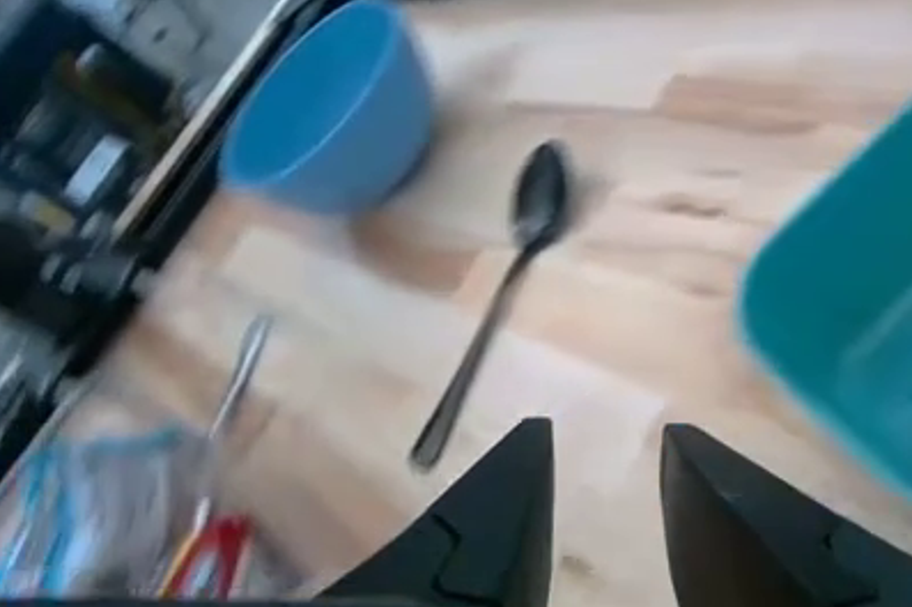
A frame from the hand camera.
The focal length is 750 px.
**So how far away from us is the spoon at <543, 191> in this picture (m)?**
0.367 metres

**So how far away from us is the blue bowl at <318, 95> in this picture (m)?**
0.515 metres

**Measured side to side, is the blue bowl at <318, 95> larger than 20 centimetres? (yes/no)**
no

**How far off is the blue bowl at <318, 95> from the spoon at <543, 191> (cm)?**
23.3 centimetres

